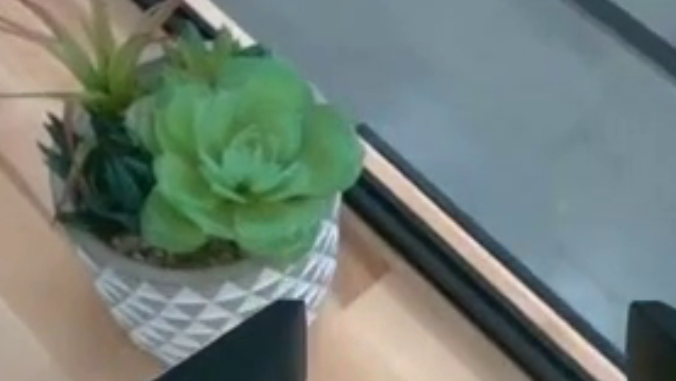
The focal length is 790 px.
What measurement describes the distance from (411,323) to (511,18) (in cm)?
140.6

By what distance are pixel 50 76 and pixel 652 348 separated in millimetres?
512

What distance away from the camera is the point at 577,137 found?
62.42 inches

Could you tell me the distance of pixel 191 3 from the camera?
1.846ft

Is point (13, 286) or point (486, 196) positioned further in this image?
point (486, 196)

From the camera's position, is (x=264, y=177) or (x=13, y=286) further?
(x=13, y=286)

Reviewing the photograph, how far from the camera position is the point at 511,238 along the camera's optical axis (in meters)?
1.458

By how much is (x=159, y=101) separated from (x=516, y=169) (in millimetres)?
1275

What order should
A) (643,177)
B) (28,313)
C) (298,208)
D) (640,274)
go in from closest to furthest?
(298,208)
(28,313)
(640,274)
(643,177)

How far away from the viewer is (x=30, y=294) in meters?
0.465

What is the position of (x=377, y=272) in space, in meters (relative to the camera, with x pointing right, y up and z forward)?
(0.024, -0.049, 0.481)

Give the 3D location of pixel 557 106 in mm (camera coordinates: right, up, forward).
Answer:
(457, 174, 1625)

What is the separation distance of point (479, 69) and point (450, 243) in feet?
4.067

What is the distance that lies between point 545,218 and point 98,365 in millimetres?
1165

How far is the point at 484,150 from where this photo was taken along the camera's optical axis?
5.125 feet

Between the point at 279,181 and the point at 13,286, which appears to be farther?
the point at 13,286

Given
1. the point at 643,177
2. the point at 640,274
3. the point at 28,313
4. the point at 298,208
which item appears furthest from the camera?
the point at 643,177

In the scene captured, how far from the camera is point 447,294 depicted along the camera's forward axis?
472 mm

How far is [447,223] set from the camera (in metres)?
0.507

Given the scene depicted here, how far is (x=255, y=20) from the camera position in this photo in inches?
67.18

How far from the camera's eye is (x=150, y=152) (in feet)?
1.098

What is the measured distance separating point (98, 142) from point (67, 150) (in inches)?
0.75

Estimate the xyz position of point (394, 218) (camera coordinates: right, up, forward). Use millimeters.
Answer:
(35, -17, 491)
